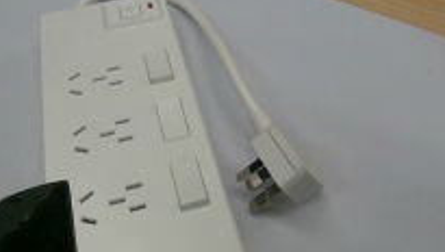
Tell me the distance between the camera and the plug at column 279, row 168. Give it in cm.
Answer: 22.4 centimetres
Depth to pixel column 187, row 129, please. Give it in cm.
Answer: 25.1 centimetres
Between pixel column 128, row 155 and pixel column 3, row 238, which is further from where the shot was taken?
Answer: Pixel column 128, row 155
Give the 3D distance separating the plug at column 279, row 168 and pixel column 424, row 201. Give it in cm.
Answer: 8.4 centimetres
Give me the depth of pixel column 94, row 118. Give it in cm.
Answer: 26.2 centimetres
Pixel column 179, row 35 further away than pixel column 376, row 209?
Answer: Yep
depth from camera for pixel column 424, row 201
Give it in cm.
Answer: 24.2 centimetres
